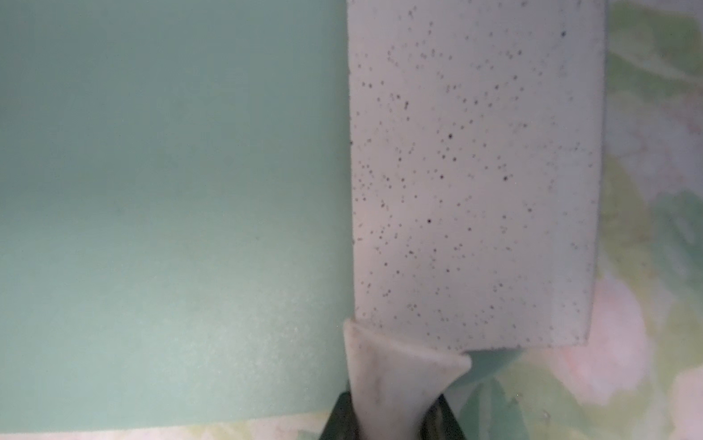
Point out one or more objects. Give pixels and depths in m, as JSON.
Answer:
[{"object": "mint-green cutting board", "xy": [135, 185], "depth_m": 0.101}, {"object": "cream cleaver", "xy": [475, 163], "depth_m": 0.083}]

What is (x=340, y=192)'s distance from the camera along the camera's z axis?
93mm

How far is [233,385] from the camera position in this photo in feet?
0.346

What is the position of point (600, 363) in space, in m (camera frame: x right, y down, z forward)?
(0.079, 0.042, 0.087)

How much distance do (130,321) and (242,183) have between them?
5.9cm

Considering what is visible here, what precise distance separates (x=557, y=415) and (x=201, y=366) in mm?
119

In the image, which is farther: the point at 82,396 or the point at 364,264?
the point at 82,396

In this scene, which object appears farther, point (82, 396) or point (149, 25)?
point (82, 396)

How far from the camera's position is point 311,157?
0.305 ft

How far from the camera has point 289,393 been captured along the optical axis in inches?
4.04

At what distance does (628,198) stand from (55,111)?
0.175 metres

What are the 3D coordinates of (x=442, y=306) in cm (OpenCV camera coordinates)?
(2.6, 2.3, 8.3)

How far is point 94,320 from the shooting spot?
109 millimetres

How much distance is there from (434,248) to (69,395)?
137 millimetres

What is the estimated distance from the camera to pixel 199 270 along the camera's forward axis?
101mm

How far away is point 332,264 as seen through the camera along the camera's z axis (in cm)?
9.5

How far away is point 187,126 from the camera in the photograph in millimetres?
96
